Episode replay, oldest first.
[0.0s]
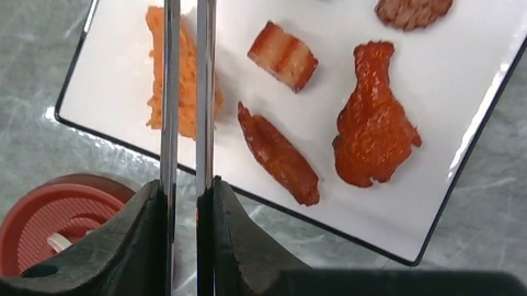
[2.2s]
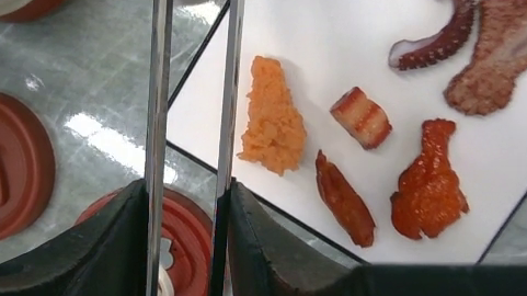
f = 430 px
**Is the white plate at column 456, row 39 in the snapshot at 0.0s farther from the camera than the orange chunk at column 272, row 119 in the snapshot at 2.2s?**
no

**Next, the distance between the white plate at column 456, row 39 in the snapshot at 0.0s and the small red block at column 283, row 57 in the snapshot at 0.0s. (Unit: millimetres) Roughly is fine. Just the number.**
87

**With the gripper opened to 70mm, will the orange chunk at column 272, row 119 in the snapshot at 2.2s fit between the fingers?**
yes

